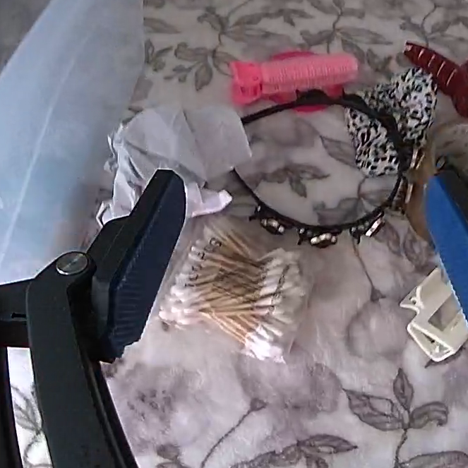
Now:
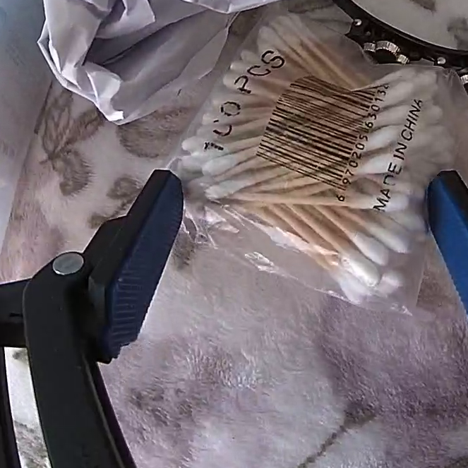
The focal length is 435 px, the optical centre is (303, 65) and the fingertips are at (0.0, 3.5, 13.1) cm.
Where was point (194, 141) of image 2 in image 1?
[178, 286]
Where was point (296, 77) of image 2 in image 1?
[227, 254]
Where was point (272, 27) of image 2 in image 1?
[211, 227]
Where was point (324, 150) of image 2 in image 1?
[241, 288]
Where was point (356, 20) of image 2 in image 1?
[258, 207]
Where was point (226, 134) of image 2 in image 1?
[194, 282]
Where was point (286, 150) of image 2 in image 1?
[223, 289]
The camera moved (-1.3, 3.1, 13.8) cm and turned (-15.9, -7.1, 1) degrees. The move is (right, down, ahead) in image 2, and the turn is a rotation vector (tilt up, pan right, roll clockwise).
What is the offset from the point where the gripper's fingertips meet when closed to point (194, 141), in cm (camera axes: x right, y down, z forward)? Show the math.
Same point in image 1: (178, 286)
Lens distortion: too large to triangulate
Depth: about 11.7 cm
Right of the camera = (x - centre x) * depth / focal length = (194 - 303) * 11.7 / 435 = -2.9 cm
Down from the camera = (y - centre y) * depth / focal length = (141 - 65) * 11.7 / 435 = 2.0 cm
From the fingertips = (right, down, depth) - fingertips = (-2.9, 2.0, 11.7) - (0.0, 3.5, 13.1) = (-2.9, -1.5, -1.4) cm
Between the fingers? maybe
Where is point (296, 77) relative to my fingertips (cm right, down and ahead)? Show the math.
Same point in image 1: (227, 254)
Lens distortion: too large to triangulate
Depth: about 12.4 cm
Right of the camera = (x - centre x) * depth / focal length = (296 - 303) * 12.4 / 435 = -0.2 cm
Down from the camera = (y - centre y) * depth / focal length = (77 - 65) * 12.4 / 435 = 0.3 cm
From the fingertips = (right, down, depth) - fingertips = (-0.2, 0.3, 12.4) - (0.0, 3.5, 13.1) = (-0.2, -3.2, -0.7) cm
Between the fingers? no
